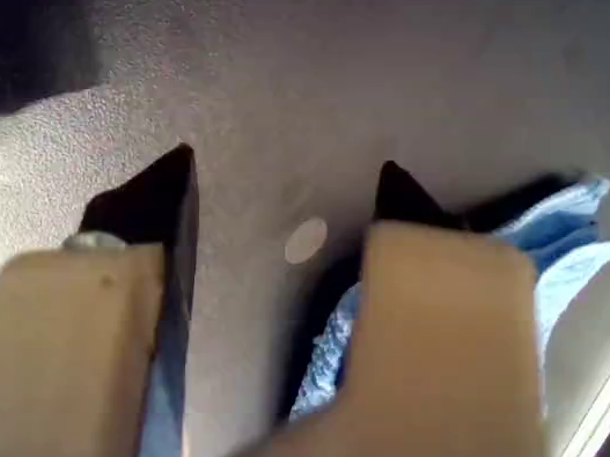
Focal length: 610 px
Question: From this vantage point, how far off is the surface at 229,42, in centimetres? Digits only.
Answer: 9.6

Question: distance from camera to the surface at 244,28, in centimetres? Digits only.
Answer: 9.6

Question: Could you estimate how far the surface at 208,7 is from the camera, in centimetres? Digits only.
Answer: 9.0

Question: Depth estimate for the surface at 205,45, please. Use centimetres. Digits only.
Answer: 9.3

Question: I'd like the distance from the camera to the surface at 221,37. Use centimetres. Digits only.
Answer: 9.4

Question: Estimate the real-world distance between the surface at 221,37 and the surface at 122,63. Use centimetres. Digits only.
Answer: 1.7

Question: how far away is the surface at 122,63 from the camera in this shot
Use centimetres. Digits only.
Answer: 8.7

